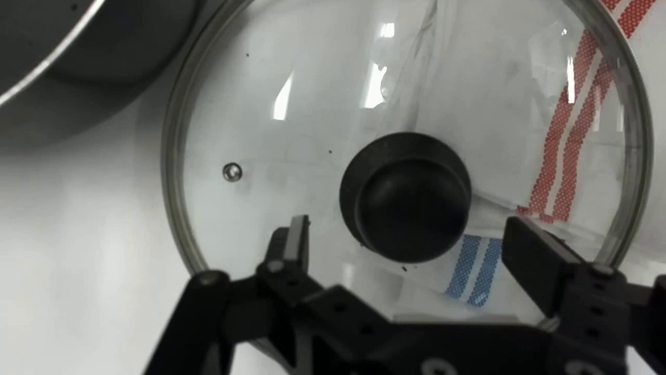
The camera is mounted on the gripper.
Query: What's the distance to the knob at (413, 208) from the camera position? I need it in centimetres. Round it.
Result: The camera sees the knob at (413, 208) at a depth of 16 cm.
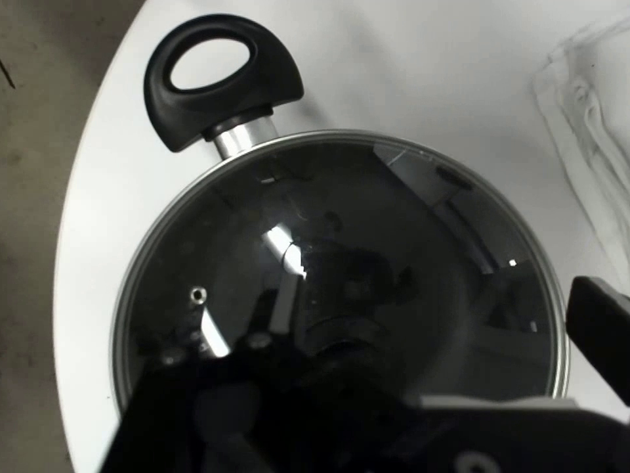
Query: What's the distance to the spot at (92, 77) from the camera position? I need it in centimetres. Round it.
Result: The camera sees the spot at (92, 77) at a depth of 112 cm.
